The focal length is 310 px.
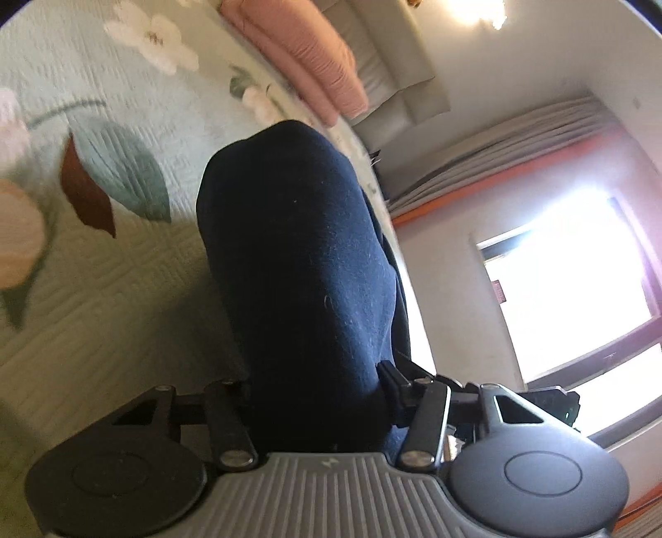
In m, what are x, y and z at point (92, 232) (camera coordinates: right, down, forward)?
(-0.167, -0.041, 0.166)

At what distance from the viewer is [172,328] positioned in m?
0.211

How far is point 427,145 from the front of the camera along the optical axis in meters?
1.980

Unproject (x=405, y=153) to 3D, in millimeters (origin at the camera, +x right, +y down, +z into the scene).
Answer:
(552, -1003, 2036)

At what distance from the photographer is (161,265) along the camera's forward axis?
0.722ft

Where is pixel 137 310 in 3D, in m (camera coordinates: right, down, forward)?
(-0.135, 0.014, 0.186)

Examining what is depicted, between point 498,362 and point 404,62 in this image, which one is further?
point 498,362

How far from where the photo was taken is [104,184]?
0.620 ft

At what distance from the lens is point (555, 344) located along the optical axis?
1.456 metres

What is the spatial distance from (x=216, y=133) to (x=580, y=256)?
208.2 cm

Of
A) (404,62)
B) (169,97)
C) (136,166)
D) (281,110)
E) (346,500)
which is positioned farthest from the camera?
(404,62)

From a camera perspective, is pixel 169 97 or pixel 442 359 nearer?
pixel 169 97

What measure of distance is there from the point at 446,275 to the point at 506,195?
2.360ft

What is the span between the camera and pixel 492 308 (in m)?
1.658

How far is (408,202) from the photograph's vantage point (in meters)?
2.005

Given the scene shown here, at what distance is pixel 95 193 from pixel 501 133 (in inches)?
92.55

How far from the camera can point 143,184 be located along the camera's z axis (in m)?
0.231

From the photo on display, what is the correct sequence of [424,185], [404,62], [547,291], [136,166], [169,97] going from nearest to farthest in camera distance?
[136,166]
[169,97]
[404,62]
[547,291]
[424,185]

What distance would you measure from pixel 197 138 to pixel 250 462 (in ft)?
1.255

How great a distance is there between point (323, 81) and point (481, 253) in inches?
56.40

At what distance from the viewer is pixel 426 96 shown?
1.492 metres

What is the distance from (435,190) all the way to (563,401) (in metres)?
1.950

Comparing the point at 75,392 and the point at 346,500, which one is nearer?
the point at 346,500
